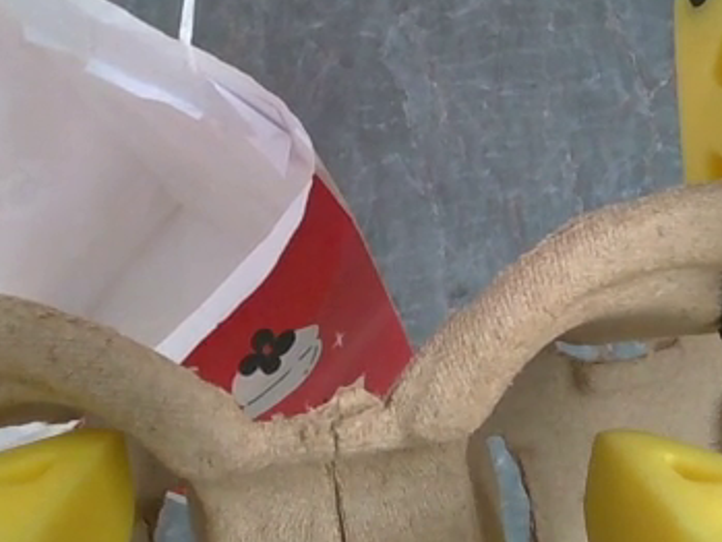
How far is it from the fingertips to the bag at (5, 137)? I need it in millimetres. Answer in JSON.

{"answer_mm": 353}

